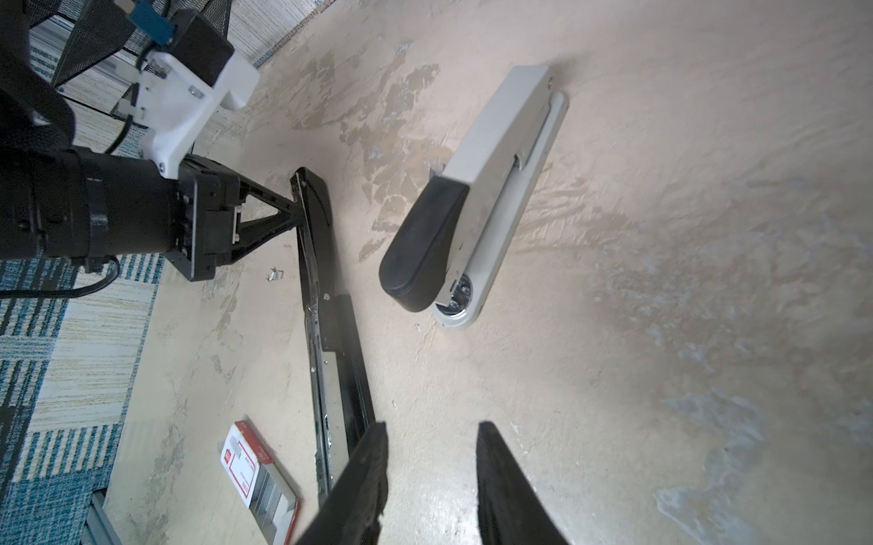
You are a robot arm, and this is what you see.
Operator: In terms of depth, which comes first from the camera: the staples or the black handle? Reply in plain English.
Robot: The closer one is the black handle.
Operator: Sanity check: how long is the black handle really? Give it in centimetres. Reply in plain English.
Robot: It's 6 centimeters long.
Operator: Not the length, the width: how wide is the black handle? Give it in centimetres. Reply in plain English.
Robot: Looks like 3 centimeters.
